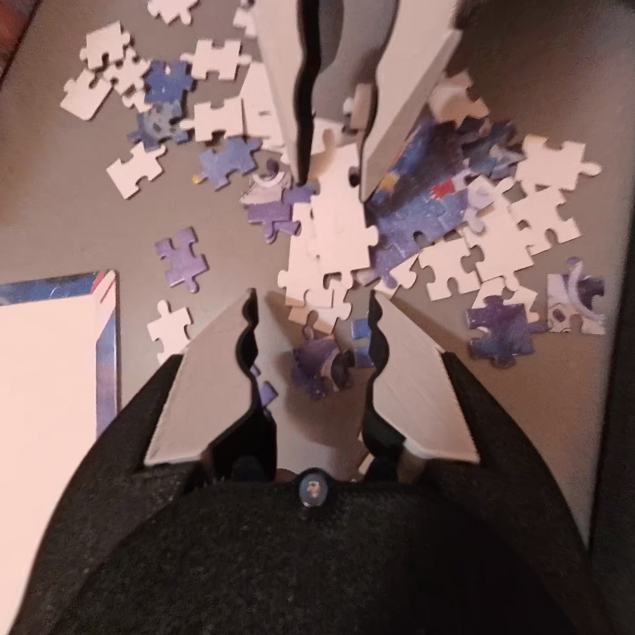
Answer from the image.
Is the camera closer to pixel (349, 242) than to pixel (383, 405)? No.
distance from camera to pixel (597, 259) in mm? Tell me briefly. Measured from the camera, pixel (597, 259) is 144 mm away.
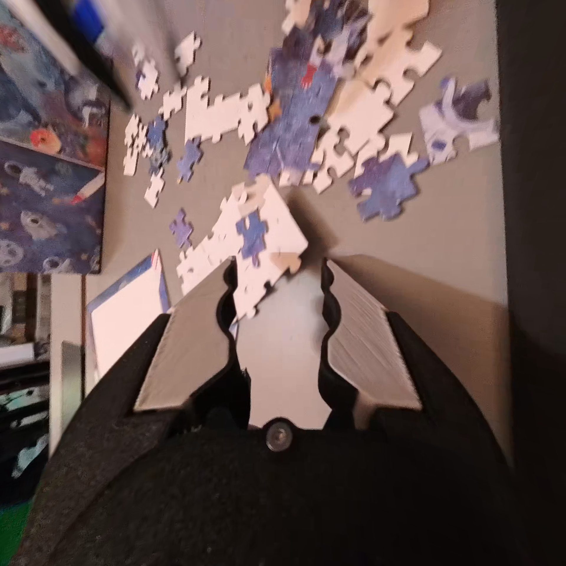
Is the camera closer to pixel (328, 487) than to pixel (271, 248)? Yes.
distance from camera to pixel (105, 103) in mm? Tell me briefly. Measured from the camera, pixel (105, 103) is 329 mm away.
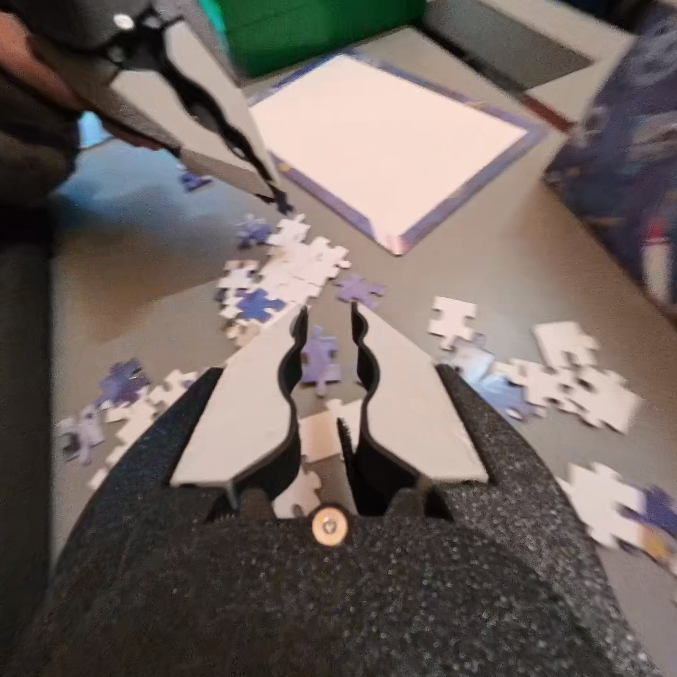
Is the camera closer to pixel (277, 461) than to pixel (328, 126)? Yes.
distance from camera to pixel (452, 283) in mm? Tell me briefly. Measured from the camera, pixel (452, 283) is 233 mm away.
